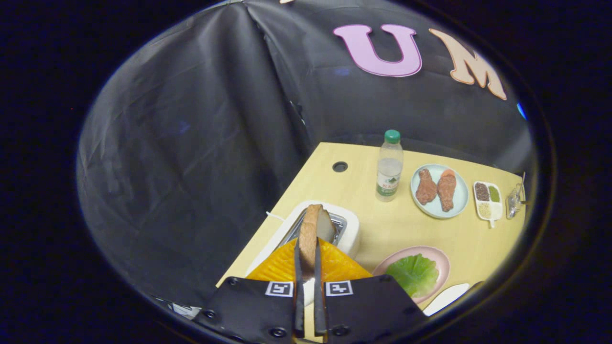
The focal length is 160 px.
distance from camera to the green cap at [392, 136] (centimeters): 26.3
distance camera to the wooden table at [377, 229] (centimeters): 35.6
depth of the white toaster at [353, 228] (centimeters): 22.2
range to pixel [414, 117] (centimeters): 44.0
distance from camera to the leafy greens at [413, 273] (centimeters): 21.2
pixel [249, 104] depth (centimeters): 49.7
pixel [260, 191] z-depth (centimeters): 68.3
